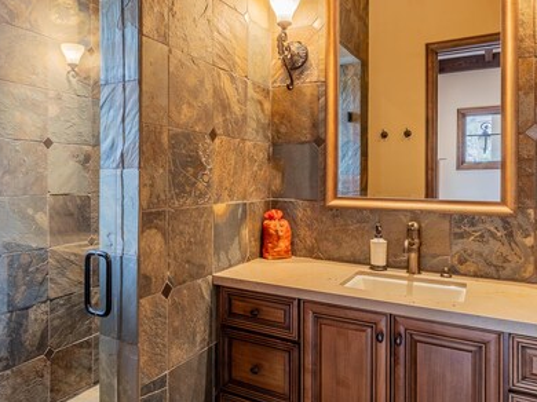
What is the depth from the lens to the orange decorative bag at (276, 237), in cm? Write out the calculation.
Edges: (277, 208), (276, 259)
Real span across the view ≈ 26.5 cm
Span in pixels = √((277 − 276)² + (259 − 208)²) = 51 px
Focal length ≈ 420 px
Depth = focal length × real span / span in pixels = 420 × 26.5 / 51 = 218.2 cm
